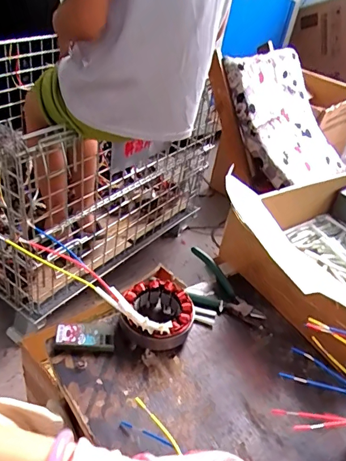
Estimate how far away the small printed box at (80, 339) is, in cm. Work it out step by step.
Edge pixels: (55, 334), (113, 339)
True span ~ 6.8 cm
Span in the image = sqrt((113 - 55)**2 + (339 - 334)**2) = 58 px
Focal length ~ 420 px
Depth = focal length * true span / span in the image = 420 * 6.8 / 58 = 49.2 cm
